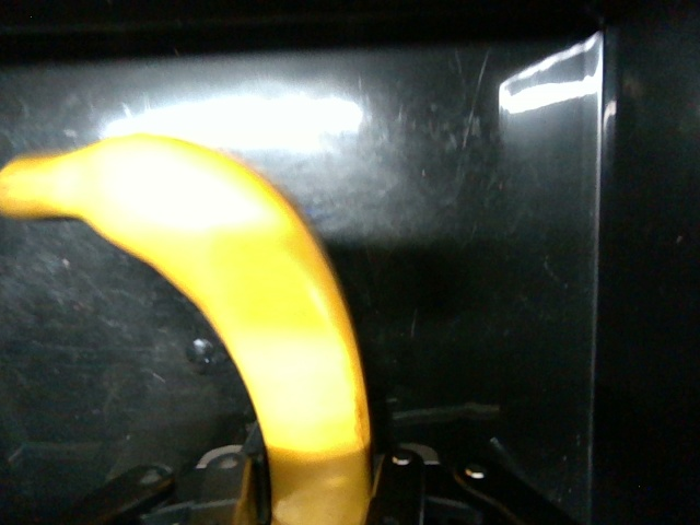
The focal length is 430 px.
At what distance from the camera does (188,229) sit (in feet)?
0.367

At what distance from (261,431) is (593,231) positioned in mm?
137

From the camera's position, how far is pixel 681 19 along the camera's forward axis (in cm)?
12.2

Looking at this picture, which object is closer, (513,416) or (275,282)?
(275,282)

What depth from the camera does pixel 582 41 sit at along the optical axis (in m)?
0.144

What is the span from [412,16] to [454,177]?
54mm

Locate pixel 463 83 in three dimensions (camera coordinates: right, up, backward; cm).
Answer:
(3.7, 6.3, -14.4)

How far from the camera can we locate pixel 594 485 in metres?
0.173

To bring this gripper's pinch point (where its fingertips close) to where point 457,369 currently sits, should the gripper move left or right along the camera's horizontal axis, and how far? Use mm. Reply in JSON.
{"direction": "right", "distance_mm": 50}

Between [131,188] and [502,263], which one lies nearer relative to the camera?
[131,188]

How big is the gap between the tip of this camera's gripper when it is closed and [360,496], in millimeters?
44

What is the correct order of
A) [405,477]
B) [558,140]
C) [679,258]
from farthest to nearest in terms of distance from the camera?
[558,140]
[679,258]
[405,477]

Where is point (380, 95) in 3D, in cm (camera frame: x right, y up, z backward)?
(0.9, 5.8, -14.3)

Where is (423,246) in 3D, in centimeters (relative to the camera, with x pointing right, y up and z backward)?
(2.5, 0.7, -15.3)

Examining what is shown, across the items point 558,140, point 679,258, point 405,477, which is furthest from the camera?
point 558,140

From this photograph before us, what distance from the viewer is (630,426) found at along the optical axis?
0.153 meters

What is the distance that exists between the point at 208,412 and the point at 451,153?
0.425 feet

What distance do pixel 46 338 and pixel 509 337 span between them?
0.169 meters

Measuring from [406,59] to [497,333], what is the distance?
0.103 meters

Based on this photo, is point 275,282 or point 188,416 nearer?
point 275,282

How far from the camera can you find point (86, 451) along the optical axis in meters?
0.157

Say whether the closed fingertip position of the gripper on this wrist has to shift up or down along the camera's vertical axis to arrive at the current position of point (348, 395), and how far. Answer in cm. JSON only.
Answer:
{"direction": "up", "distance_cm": 2.6}

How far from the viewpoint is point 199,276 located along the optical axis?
11.5 cm

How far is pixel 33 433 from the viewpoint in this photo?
154mm

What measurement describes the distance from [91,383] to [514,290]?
159 mm

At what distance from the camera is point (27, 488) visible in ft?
0.517

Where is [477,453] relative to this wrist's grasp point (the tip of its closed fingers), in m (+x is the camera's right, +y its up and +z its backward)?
(0.060, -0.013, -0.005)
